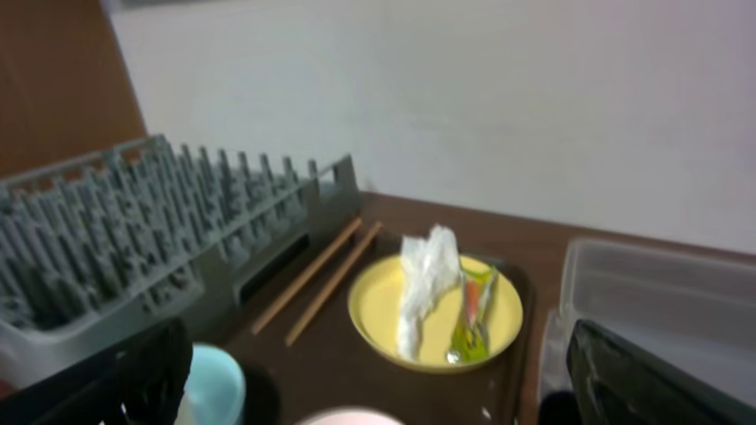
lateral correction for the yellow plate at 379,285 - 0.4 cm right
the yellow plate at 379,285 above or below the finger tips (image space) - above
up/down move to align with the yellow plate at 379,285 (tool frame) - 20.5 cm down
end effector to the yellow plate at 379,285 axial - 31.6 cm
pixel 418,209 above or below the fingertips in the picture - above
